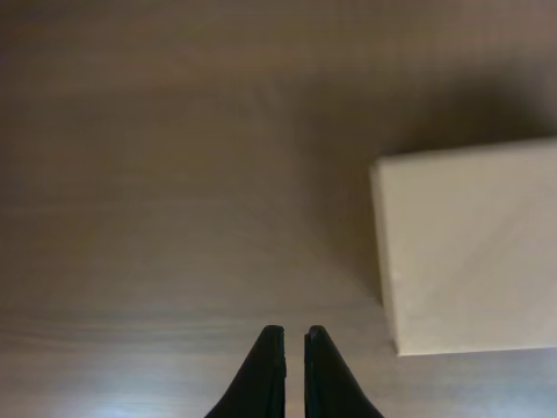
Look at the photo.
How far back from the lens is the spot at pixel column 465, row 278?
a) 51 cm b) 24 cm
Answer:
b
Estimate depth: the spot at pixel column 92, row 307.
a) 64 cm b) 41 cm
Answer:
b
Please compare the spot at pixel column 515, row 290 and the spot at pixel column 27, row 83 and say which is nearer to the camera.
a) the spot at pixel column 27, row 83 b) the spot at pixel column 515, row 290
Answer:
b
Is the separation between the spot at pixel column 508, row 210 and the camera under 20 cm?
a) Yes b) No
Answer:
b
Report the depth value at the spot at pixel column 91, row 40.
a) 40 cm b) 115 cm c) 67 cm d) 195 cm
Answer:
a
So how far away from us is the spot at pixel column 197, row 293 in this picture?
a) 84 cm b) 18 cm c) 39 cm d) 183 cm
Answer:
c
